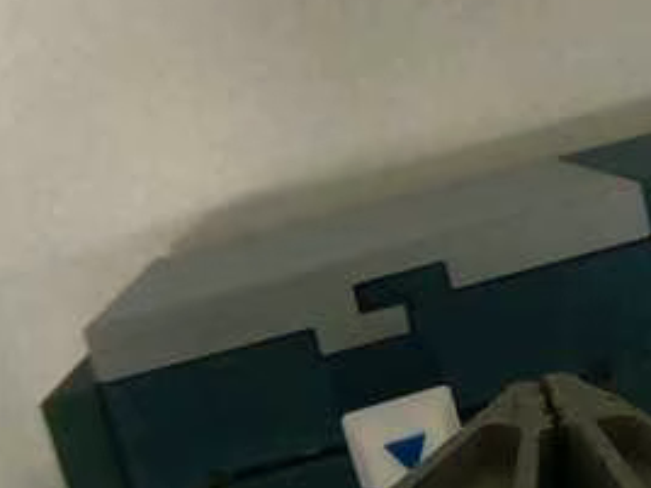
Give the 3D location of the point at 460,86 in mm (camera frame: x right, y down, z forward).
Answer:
(34, -40, 262)

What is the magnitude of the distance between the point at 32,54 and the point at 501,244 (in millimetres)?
136

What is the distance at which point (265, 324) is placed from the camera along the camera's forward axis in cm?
18.3

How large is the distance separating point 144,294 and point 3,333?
8.2 cm

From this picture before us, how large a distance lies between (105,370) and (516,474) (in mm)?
98

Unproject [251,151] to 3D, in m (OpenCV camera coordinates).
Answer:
(-0.017, -0.023, 0.264)

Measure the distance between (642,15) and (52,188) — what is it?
0.499ft

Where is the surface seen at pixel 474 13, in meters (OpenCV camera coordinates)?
(0.038, -0.058, 0.260)

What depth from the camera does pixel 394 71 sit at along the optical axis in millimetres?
262

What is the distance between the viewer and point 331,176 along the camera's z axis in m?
0.265

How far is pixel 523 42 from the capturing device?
0.855 feet

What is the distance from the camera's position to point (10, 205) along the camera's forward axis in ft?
0.875

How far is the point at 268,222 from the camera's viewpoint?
266mm

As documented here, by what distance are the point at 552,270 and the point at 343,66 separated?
3.93 inches

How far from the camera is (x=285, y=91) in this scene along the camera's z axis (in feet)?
0.861

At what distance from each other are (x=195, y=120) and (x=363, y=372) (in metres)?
0.103

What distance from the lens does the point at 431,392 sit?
18.4 centimetres

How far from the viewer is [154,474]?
0.610ft
